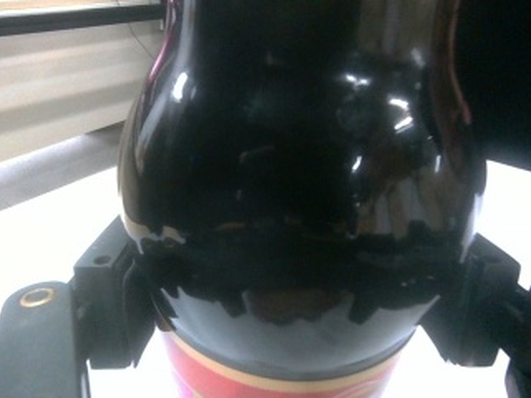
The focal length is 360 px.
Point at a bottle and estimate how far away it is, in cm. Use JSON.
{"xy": [301, 169], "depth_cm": 5.2}
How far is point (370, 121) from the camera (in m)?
0.051
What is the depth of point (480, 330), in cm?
7.4
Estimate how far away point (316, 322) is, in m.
0.061
